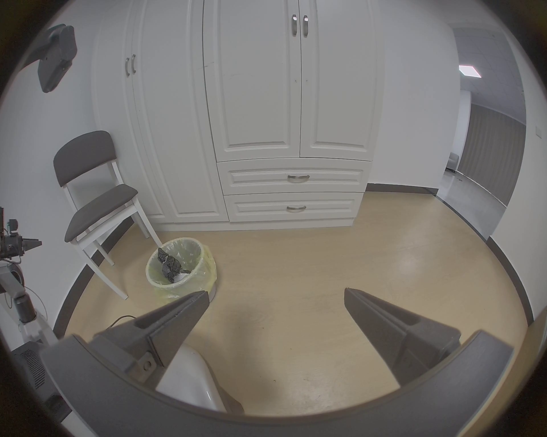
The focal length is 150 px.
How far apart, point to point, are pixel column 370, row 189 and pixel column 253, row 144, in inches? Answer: around 52.1 inches
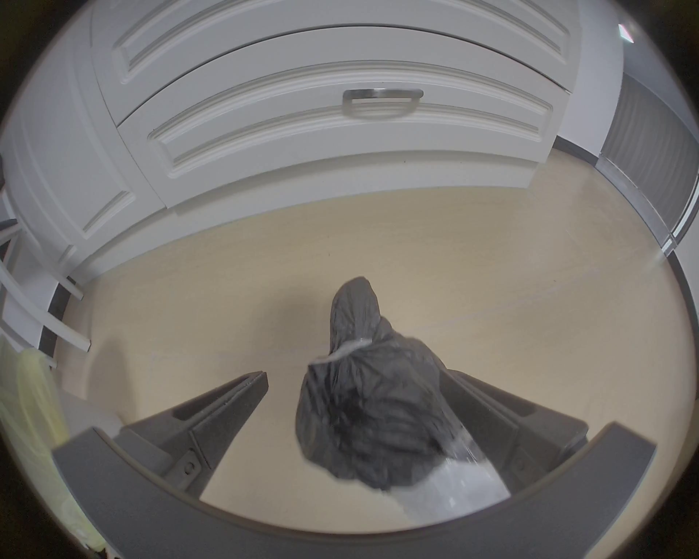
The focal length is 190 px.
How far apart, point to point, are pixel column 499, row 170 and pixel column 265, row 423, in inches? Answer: around 21.8 inches
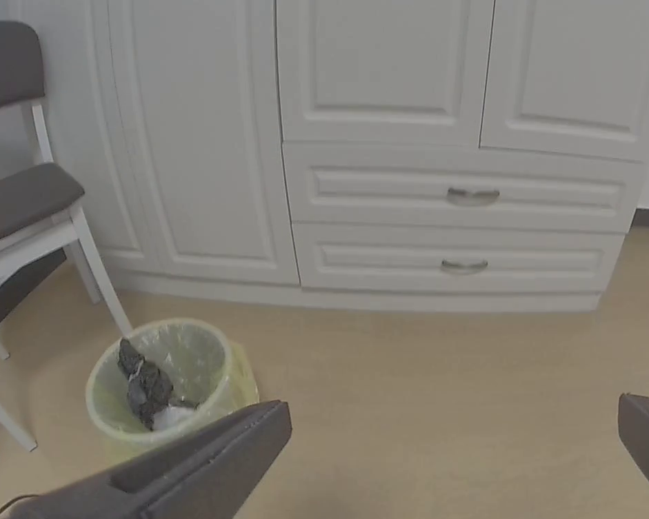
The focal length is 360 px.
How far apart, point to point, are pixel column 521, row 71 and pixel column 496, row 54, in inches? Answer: around 2.3 inches
